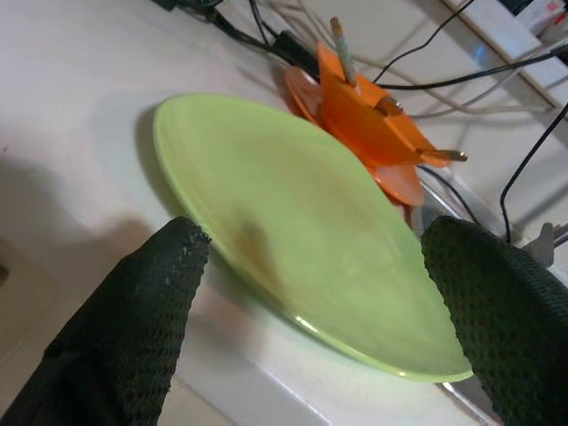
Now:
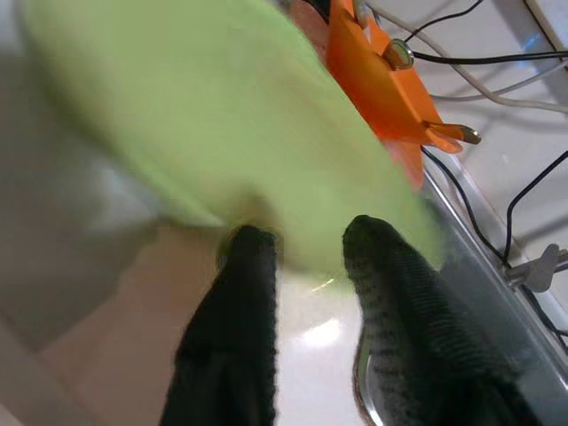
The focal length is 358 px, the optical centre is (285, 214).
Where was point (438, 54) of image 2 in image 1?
[410, 83]
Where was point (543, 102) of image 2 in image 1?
[508, 106]
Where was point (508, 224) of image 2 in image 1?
[503, 213]
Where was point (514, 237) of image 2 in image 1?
[512, 223]
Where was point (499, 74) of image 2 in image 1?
[463, 88]
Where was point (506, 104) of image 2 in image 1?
[476, 113]
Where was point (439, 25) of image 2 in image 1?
[405, 58]
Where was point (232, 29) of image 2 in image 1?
[262, 116]
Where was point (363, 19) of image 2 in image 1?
[352, 80]
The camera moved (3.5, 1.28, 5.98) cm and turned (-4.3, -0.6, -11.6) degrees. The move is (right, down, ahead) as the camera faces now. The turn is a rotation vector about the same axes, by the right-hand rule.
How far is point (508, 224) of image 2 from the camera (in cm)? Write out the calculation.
Same point in image 1: (503, 213)
Lens distortion: small
Corrected for the turn = (503, 213) rotated by (4.3, 0.6, 11.6) degrees = (506, 231)
Parallax in y = 231 - 224 = 7 px, too small to triangulate
Estimated depth ≈ 57.7 cm
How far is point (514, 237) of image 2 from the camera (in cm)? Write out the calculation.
Same point in image 1: (512, 223)
Lens distortion: small
Corrected for the turn = (512, 223) rotated by (4.3, 0.6, 11.6) degrees = (513, 242)
Parallax in y = 242 - 237 = 5 px, too small to triangulate
Estimated depth ≈ 58.4 cm
